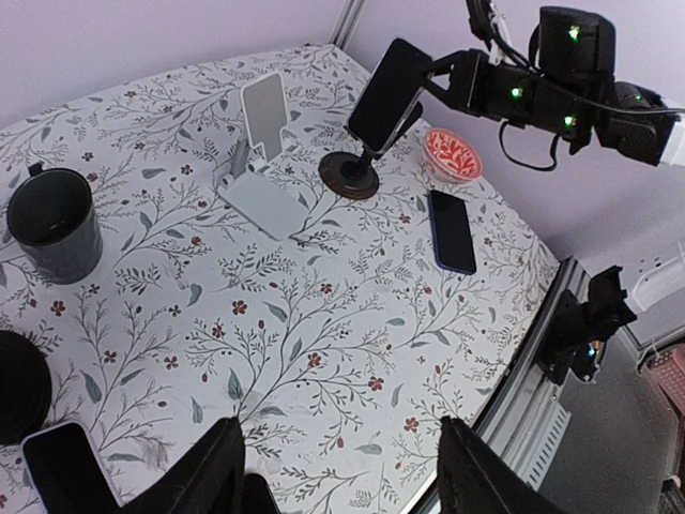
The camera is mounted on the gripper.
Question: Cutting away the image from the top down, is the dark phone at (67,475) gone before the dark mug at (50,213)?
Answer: no

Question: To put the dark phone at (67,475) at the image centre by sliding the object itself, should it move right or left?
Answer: right

